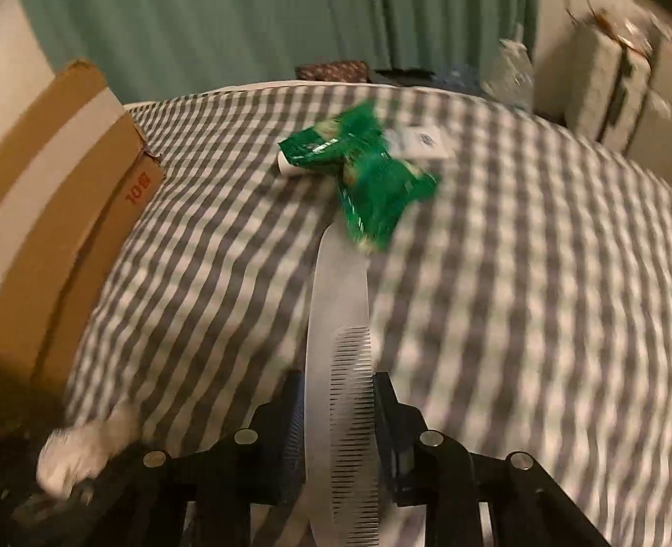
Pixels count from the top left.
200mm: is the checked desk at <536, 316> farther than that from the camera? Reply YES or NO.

NO

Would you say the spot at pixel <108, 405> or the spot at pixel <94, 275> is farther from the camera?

spot at pixel <94, 275>

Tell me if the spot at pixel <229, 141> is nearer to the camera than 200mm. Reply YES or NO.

NO

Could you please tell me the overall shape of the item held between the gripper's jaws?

Long and narrow

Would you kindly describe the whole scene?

A black gripper holds a comb over a surface covered with a black and white checked cloth, where a crumpled green wrapper lies next to some small white items. A cardboard box stands on the left, and a green curtain hangs in the background.

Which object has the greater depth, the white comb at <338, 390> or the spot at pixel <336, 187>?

spot at pixel <336, 187>

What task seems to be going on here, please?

Picking up or moving a comb

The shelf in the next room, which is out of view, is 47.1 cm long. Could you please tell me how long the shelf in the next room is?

47.1 cm

